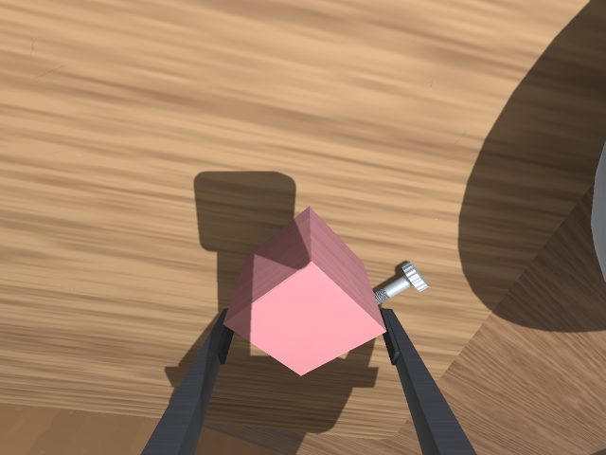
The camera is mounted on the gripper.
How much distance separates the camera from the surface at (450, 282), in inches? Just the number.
5.2
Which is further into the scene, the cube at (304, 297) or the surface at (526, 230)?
surface at (526, 230)
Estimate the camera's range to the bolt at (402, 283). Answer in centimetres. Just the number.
11.9
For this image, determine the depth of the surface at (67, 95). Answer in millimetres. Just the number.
90
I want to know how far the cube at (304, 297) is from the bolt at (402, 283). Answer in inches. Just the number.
2.4
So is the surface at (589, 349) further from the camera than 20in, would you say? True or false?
False
